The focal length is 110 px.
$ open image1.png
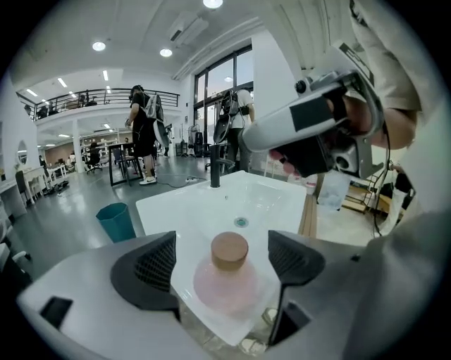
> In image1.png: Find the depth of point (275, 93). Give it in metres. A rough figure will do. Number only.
2.2
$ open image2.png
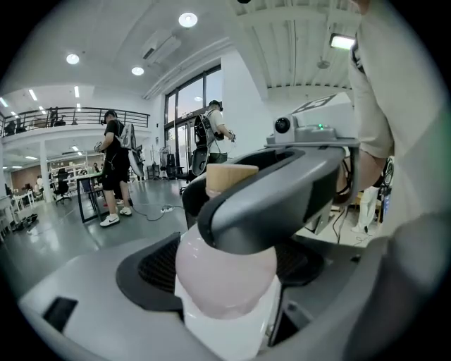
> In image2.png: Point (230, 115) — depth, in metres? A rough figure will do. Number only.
2.9
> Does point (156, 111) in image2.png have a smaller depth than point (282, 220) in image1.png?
No.
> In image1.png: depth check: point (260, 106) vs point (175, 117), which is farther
point (175, 117)
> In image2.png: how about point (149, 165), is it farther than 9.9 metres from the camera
No.
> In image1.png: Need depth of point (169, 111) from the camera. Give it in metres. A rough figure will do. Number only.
4.8
